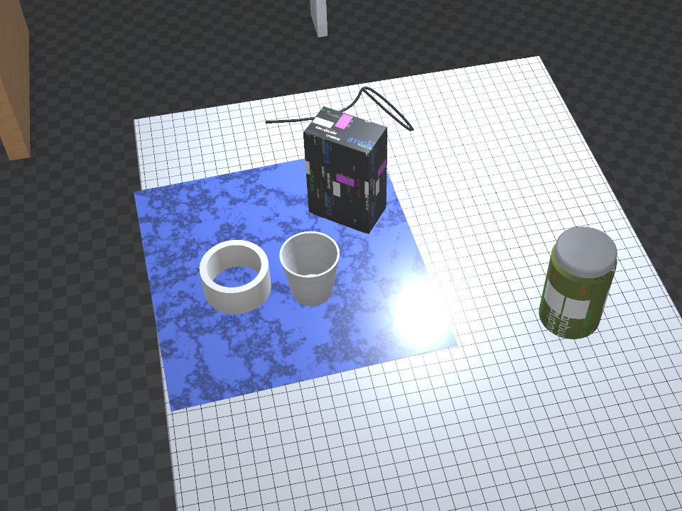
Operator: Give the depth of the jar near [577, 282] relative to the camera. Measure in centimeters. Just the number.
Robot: 122
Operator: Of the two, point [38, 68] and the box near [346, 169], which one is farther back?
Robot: point [38, 68]
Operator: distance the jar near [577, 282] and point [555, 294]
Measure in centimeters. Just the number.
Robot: 5
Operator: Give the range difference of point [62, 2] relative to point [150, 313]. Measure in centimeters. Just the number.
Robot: 88
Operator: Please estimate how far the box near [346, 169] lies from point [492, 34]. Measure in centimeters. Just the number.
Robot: 202
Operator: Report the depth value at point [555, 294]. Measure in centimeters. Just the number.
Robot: 126
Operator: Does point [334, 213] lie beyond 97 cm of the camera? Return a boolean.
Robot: true
